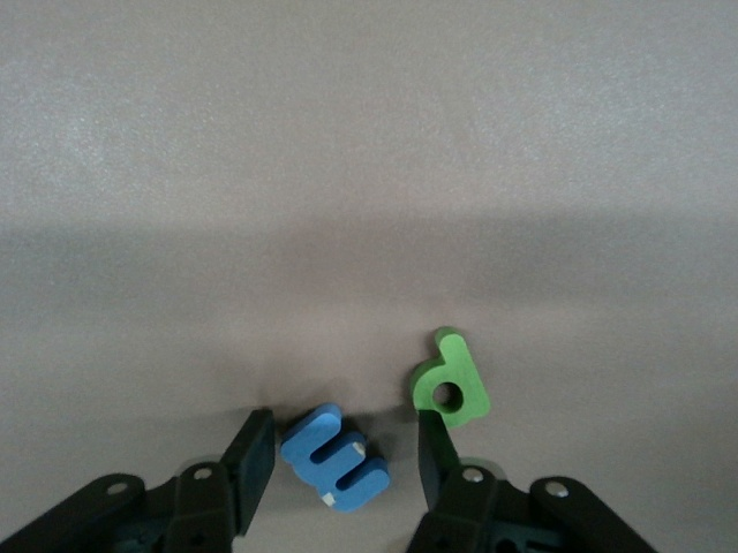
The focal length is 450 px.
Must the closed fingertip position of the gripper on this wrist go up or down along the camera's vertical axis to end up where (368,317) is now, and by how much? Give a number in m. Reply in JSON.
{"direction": "up", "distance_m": 0.050}

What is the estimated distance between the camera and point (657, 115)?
0.145 metres

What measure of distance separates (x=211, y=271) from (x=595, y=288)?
0.427 feet

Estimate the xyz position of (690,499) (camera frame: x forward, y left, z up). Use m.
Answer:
(0.172, -0.123, -0.085)

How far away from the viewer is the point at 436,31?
0.446 ft

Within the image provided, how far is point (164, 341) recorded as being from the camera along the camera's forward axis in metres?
0.148

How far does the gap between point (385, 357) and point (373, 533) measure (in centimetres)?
7.0

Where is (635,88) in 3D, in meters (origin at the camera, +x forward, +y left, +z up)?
(0.143, -0.085, 0.062)

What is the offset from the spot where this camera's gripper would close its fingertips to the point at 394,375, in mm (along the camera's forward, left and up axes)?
(-9, -18, 30)

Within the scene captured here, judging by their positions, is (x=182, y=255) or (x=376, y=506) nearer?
(x=182, y=255)

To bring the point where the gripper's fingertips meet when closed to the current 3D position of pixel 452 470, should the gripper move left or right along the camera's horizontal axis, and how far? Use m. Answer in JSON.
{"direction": "right", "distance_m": 0.032}

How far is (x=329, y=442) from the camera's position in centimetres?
15.7

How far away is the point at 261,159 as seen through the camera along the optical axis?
140 mm

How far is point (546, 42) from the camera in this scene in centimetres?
13.8

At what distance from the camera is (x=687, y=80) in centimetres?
14.3

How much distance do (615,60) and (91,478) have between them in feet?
0.738

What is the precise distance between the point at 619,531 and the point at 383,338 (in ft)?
0.275

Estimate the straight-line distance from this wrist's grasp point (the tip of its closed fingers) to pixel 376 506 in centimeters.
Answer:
2.4

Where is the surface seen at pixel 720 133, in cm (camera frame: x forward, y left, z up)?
(14.7, -11.5, 4.9)

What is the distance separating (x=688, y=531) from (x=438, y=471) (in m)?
0.129

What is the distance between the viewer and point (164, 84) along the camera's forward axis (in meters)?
0.134

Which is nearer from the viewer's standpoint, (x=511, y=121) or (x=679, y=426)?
(x=511, y=121)

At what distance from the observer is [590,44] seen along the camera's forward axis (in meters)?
0.139

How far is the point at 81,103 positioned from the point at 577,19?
0.506ft

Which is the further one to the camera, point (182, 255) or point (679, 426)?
point (679, 426)
